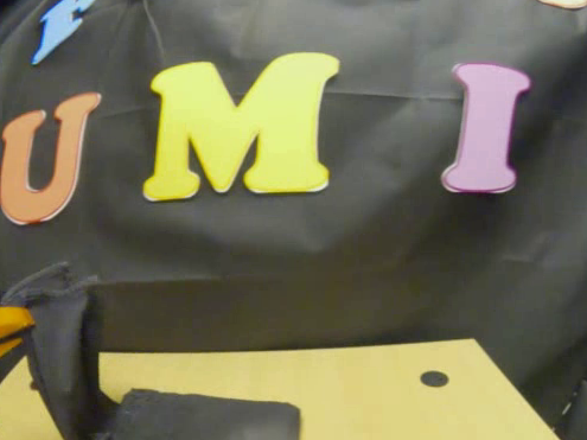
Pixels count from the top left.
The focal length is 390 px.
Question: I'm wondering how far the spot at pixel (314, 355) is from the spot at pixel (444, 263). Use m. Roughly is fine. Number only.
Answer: 0.33

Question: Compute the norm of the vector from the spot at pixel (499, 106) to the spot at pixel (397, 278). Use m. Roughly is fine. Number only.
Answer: 0.44

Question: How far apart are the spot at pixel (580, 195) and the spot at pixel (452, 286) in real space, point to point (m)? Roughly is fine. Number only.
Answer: 0.37

